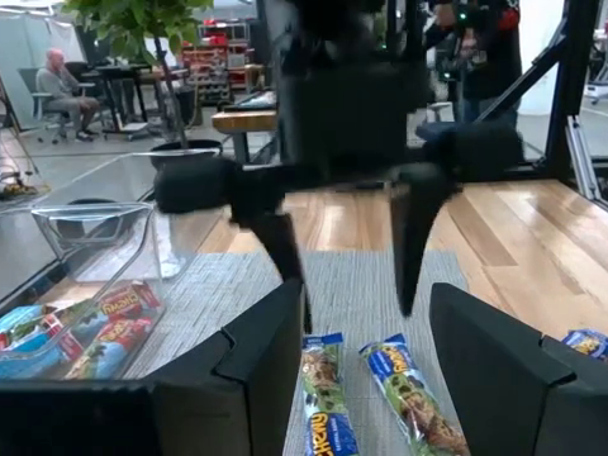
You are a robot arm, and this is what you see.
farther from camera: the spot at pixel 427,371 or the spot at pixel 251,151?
the spot at pixel 251,151
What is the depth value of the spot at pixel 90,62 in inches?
176 inches
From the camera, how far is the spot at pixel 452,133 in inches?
8 inches
